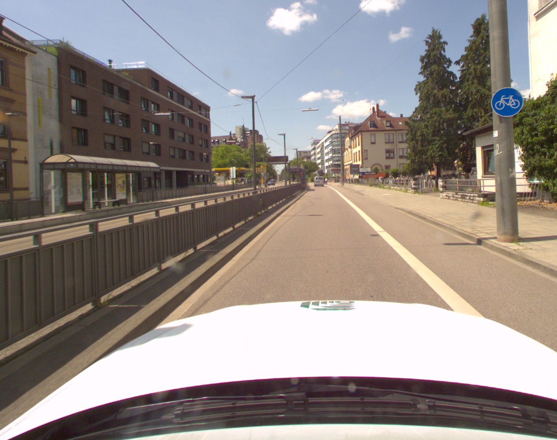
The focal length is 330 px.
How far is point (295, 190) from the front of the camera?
29.8 m

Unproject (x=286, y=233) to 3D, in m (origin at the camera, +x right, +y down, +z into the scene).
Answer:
(0.27, 0.33, 9.17)

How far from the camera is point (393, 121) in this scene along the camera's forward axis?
7022cm

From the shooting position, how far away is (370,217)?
12.4 m

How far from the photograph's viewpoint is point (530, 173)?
11.4 m

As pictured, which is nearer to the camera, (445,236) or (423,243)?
(423,243)

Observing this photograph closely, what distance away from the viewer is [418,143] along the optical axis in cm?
2946

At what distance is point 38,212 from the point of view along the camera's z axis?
17.9 metres

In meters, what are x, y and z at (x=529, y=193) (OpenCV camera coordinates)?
(10.19, -1.00, 12.25)

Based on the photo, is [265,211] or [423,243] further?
[265,211]

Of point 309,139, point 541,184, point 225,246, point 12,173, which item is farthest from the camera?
point 309,139

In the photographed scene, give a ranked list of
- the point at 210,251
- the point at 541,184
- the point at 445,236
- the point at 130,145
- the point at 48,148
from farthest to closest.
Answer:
1. the point at 130,145
2. the point at 48,148
3. the point at 541,184
4. the point at 445,236
5. the point at 210,251

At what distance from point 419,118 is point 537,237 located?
28494 mm

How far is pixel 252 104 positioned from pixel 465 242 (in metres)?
9.31

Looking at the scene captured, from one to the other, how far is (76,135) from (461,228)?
3649 centimetres

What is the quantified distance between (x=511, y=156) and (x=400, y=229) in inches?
338

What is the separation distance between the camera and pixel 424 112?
30400 mm

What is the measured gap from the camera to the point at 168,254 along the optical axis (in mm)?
5764

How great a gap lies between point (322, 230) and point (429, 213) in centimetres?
512

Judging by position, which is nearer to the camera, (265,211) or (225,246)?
(225,246)

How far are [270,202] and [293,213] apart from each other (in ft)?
6.25

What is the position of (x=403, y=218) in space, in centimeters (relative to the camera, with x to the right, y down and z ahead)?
(449, -3, 1150)

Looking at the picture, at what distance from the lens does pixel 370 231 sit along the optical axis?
351 inches
